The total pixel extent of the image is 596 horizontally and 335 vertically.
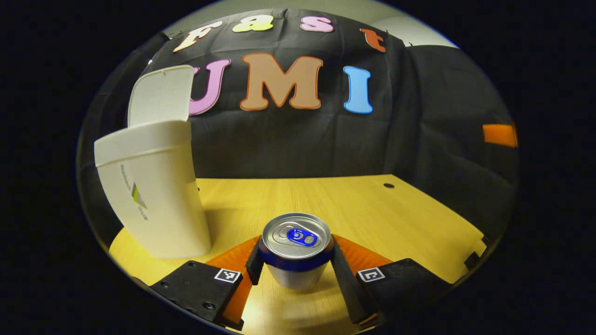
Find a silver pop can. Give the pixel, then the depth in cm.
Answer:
(296, 246), 9.7 cm

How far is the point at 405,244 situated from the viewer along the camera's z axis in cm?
23.7

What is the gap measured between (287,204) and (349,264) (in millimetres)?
371

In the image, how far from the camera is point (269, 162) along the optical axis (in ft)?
1.992

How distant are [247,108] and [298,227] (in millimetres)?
547

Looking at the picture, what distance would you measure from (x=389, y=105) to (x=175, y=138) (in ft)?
2.570

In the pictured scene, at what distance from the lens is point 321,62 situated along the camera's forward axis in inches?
18.11

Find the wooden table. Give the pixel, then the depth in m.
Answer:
(373,210), 0.397 m

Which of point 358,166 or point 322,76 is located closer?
point 322,76

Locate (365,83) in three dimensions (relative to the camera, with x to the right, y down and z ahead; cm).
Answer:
(30.2, -43.6, 50.0)

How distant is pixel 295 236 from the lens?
104 millimetres

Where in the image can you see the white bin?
(155, 204)

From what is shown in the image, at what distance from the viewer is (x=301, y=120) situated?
556 millimetres

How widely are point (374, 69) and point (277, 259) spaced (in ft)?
2.679

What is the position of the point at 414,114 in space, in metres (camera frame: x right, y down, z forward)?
(0.628, -0.335, 0.559)

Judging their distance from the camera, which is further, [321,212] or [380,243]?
[321,212]

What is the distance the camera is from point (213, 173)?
1.950ft

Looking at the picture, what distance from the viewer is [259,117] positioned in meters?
0.530

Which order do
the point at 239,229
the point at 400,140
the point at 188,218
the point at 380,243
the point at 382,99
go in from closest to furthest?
the point at 188,218, the point at 380,243, the point at 239,229, the point at 382,99, the point at 400,140

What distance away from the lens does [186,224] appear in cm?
18.2
